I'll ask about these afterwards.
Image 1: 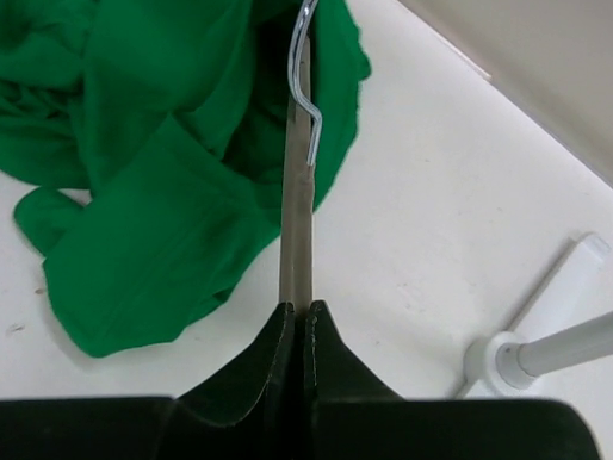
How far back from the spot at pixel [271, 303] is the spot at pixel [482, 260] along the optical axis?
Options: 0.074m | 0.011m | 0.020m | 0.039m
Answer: 0.074m
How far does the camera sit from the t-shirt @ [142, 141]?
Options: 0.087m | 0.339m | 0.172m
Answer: 0.339m
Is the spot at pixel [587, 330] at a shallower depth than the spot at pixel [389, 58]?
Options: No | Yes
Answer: Yes
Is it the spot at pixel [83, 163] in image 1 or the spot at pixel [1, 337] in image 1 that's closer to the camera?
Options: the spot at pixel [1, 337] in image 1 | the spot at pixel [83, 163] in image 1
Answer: the spot at pixel [1, 337] in image 1
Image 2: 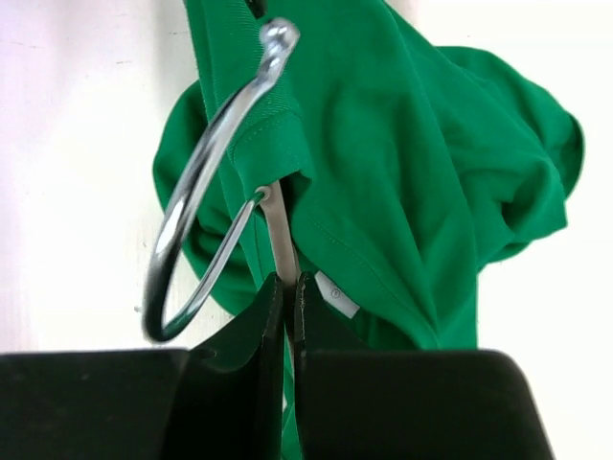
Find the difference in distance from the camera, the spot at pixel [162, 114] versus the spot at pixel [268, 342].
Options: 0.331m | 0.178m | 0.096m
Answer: 0.178m
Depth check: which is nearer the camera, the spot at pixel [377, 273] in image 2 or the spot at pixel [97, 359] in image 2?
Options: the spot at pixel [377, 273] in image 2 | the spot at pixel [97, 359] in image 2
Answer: the spot at pixel [97, 359] in image 2
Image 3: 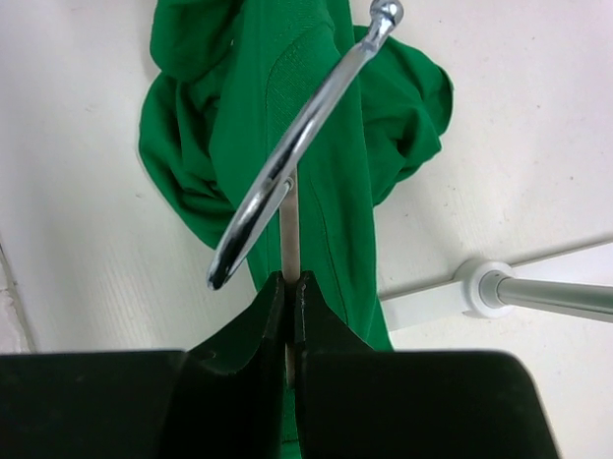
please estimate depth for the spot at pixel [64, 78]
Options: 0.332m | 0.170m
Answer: 0.332m
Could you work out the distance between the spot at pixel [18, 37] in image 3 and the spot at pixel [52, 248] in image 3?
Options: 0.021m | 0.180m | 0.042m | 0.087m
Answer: 0.180m
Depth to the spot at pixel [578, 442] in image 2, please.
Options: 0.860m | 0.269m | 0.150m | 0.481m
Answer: 0.269m
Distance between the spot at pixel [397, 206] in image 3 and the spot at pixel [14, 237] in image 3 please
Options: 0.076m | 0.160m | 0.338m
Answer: 0.338m
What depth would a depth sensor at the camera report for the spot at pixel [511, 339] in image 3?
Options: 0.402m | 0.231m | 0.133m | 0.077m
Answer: 0.402m
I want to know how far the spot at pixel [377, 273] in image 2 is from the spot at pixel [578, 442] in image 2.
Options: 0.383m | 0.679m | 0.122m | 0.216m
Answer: 0.216m
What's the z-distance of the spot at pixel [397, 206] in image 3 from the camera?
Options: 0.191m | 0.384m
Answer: 0.384m
